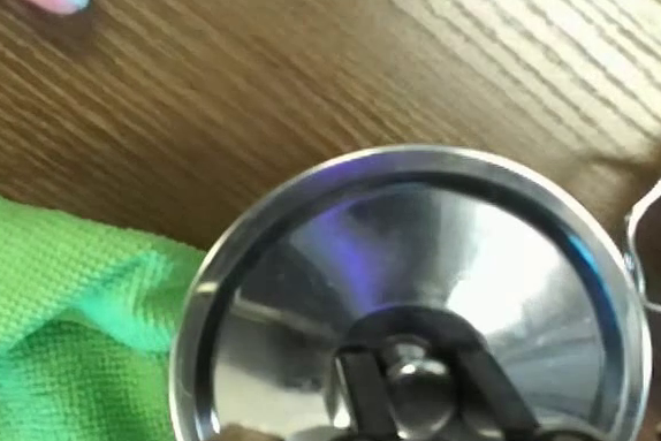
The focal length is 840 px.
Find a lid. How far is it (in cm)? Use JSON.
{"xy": [409, 226], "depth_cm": 17.9}
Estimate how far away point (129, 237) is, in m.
0.190
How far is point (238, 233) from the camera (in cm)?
17.7
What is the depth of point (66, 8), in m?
0.192
